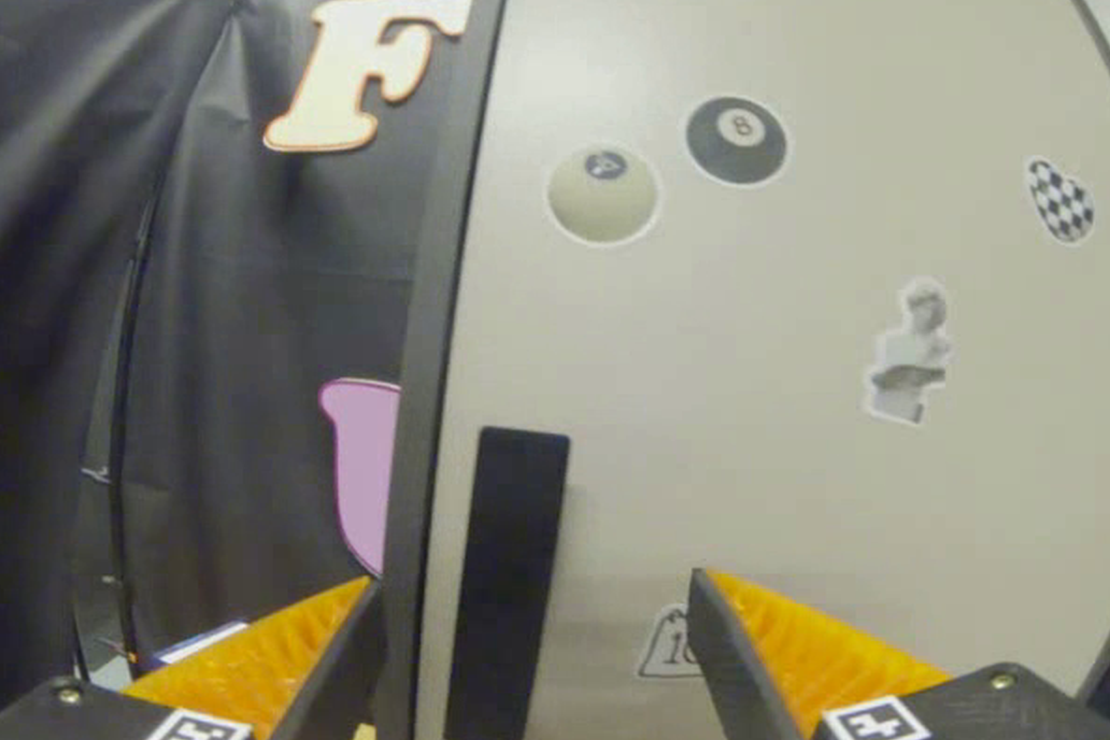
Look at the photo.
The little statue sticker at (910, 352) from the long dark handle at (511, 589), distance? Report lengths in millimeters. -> 172 millimeters
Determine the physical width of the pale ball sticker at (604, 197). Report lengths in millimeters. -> 41 millimeters
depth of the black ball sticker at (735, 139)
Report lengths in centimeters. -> 21.6 centimeters
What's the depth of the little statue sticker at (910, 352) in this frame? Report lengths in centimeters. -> 19.9 centimeters
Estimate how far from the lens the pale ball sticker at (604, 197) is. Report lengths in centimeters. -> 21.9 centimeters
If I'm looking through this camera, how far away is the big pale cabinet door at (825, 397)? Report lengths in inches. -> 7.9 inches
